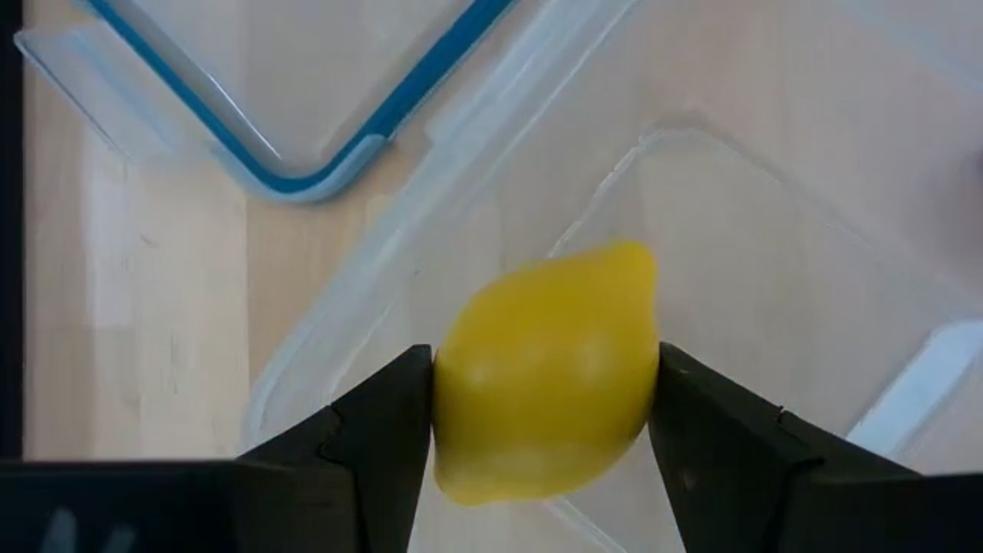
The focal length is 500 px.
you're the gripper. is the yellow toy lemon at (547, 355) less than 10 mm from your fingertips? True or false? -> false
